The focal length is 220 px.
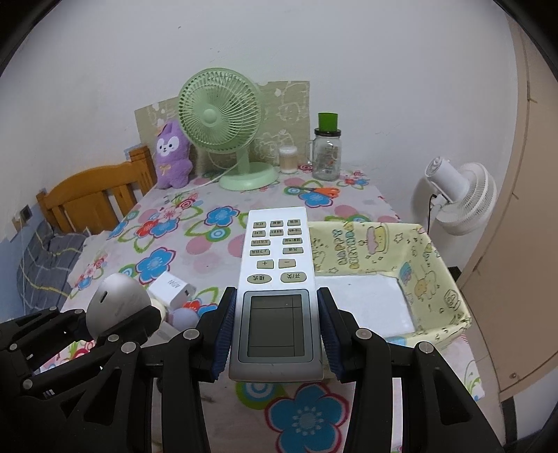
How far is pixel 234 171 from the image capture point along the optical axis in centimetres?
60.5

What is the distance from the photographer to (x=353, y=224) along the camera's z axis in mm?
244

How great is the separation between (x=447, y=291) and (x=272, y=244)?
0.184 meters

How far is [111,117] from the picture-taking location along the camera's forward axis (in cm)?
52.2

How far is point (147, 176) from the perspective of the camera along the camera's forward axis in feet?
2.125

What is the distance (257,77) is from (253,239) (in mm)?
604

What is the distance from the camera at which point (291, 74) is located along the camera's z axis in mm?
497

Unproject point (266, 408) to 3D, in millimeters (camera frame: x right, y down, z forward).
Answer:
(-11, 176, 171)

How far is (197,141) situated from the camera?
46.2 centimetres

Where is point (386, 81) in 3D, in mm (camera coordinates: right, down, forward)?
(349, -502, 479)

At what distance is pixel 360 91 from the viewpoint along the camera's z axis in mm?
516

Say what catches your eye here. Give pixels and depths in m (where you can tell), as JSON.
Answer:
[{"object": "yellow cartoon-print box", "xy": [432, 268], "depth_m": 0.195}, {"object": "white floor fan", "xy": [460, 195]}, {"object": "white remote control", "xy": [275, 279], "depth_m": 0.117}]

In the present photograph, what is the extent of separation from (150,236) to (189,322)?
266 millimetres

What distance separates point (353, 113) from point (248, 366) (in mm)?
709

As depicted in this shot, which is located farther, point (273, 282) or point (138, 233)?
point (138, 233)

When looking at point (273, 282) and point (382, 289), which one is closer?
point (273, 282)

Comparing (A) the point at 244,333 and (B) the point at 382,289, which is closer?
(A) the point at 244,333

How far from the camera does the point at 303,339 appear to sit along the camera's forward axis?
0.301 ft
